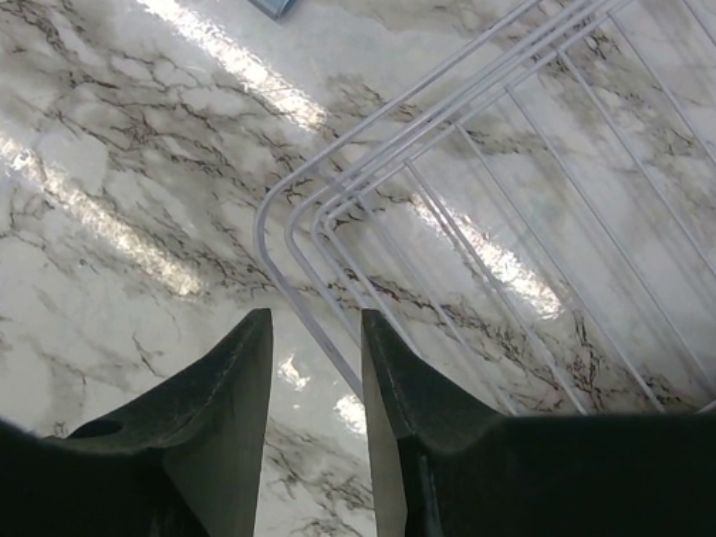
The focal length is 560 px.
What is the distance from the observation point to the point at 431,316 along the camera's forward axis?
309 millimetres

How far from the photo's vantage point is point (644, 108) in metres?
0.292

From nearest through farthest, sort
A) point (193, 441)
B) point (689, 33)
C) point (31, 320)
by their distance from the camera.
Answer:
point (193, 441) → point (689, 33) → point (31, 320)

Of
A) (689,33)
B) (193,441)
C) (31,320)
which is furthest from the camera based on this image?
(31,320)

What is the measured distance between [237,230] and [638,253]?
0.709ft

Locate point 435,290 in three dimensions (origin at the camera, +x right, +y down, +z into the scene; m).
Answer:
(0.042, 0.012, 0.307)

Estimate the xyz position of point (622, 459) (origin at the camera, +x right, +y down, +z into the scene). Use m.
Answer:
(0.016, 0.011, 0.033)

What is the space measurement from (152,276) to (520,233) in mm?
203

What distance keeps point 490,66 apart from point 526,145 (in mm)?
46

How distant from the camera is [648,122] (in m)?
0.293

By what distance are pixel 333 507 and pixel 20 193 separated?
0.825 ft

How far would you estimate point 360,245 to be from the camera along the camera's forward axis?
11.95 inches

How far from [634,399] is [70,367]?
31.8cm

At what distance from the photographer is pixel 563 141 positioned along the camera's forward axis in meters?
0.295

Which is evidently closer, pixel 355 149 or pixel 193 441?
pixel 193 441

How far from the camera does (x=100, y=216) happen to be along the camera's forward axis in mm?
303

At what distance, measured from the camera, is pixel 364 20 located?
287mm

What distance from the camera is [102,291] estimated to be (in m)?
0.309

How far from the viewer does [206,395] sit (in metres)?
0.090

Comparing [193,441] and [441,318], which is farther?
[441,318]

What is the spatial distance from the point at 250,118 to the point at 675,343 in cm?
26.0

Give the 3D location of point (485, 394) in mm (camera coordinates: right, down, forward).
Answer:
(70, 69, 314)

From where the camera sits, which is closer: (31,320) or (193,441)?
(193,441)
